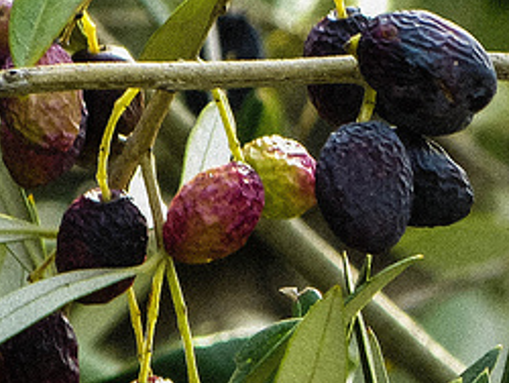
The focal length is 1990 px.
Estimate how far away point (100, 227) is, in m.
0.280
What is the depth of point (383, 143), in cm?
27.9
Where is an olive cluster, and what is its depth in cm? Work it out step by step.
Location: (410, 113)
Opposite edges: (377, 253), (412, 11)
Apparent size = √((412 − 377)² + (253 − 11)²) = 245 px
True size ≈ 3.4 cm
Depth = focal length × true size ÷ apparent size = 1990 × 3.4 ÷ 245 = 27.6 cm
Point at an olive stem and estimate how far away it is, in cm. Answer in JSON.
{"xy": [192, 379], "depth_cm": 28.3}
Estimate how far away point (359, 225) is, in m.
0.276
